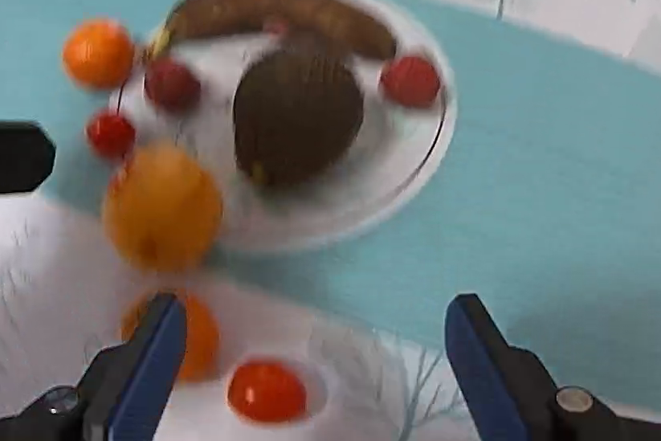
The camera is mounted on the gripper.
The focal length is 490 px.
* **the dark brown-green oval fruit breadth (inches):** 2
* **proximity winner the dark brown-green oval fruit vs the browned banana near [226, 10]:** dark brown-green oval fruit
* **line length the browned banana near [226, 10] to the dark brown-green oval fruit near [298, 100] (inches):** 4
